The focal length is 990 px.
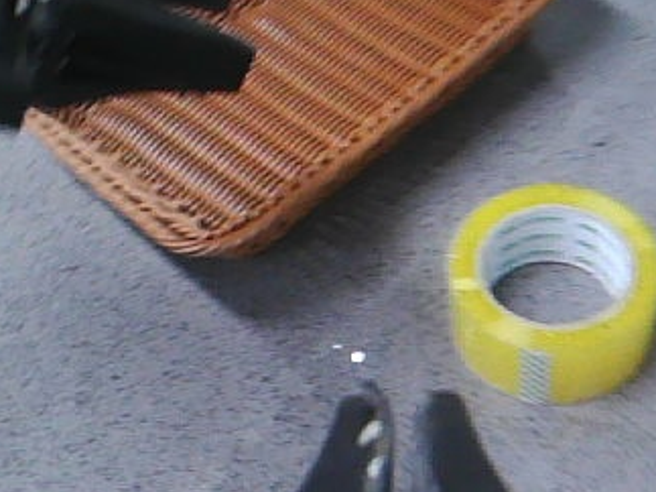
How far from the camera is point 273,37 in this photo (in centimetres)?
69.2

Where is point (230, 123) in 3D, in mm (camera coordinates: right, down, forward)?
(-63, -80, 646)

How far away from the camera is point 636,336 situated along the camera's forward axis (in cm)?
48.0

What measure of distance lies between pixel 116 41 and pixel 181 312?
0.262m

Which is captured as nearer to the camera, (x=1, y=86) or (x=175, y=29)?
(x=1, y=86)

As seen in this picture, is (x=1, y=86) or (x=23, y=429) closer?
(x=1, y=86)

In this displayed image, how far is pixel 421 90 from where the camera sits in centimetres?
56.7

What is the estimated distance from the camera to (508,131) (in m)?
0.624

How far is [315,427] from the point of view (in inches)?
20.37

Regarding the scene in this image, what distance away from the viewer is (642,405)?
49.8 centimetres

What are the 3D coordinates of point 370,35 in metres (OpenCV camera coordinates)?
(0.029, -0.145, 0.680)

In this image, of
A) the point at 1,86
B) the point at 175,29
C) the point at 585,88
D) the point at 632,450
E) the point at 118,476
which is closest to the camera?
the point at 1,86

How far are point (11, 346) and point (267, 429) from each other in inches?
6.34

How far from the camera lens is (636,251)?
49.8 cm

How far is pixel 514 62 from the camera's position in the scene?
659 millimetres

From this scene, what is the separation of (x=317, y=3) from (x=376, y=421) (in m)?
0.634

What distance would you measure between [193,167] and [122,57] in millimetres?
289

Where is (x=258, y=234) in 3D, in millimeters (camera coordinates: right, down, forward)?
(-38, -6, 560)

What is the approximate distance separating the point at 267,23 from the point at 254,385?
0.932 ft

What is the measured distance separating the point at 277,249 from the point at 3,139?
222 millimetres

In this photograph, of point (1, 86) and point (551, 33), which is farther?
point (551, 33)

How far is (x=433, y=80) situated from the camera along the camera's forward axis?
1.873 ft

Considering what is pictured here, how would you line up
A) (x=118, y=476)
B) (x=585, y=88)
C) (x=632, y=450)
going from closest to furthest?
1. (x=632, y=450)
2. (x=118, y=476)
3. (x=585, y=88)
